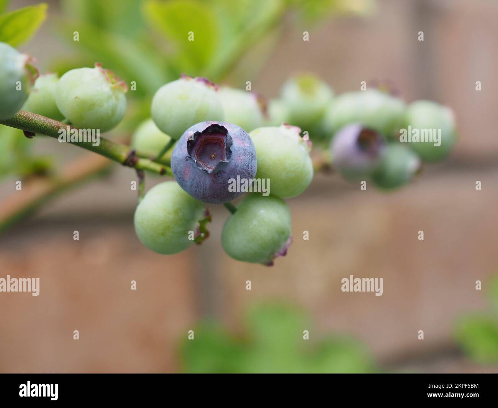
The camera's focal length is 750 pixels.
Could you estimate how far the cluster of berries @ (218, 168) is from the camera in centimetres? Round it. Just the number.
12
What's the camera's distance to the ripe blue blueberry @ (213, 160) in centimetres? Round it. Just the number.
12
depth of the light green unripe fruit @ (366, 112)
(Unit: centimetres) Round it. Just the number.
16
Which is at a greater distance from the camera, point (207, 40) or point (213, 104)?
point (207, 40)
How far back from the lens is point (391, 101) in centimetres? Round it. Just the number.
16
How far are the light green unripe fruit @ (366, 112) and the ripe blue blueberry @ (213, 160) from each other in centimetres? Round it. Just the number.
6
